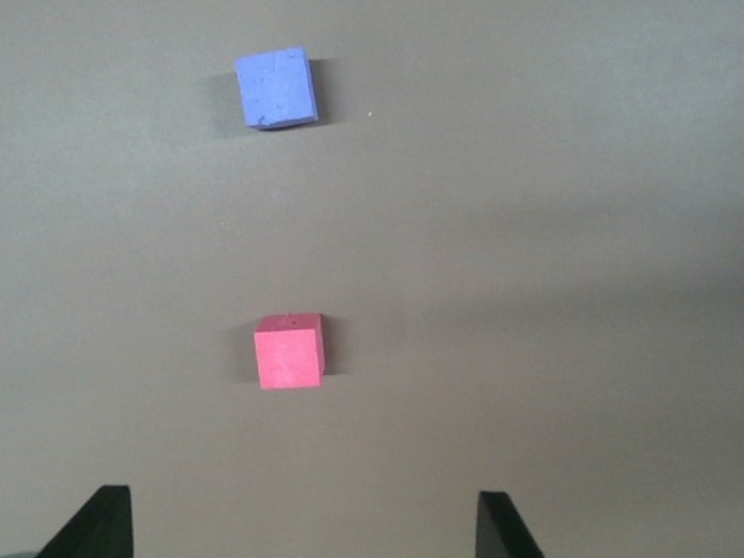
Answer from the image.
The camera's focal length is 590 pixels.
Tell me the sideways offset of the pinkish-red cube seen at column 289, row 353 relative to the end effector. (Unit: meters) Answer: The arm's lateral step to align the jaws with the pinkish-red cube seen at column 289, row 353 is 0.041 m left.
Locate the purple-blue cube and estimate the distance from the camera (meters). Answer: column 274, row 86, 0.510 m
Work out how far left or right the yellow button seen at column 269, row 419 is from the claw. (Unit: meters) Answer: I don't see the yellow button anywhere in the frame.
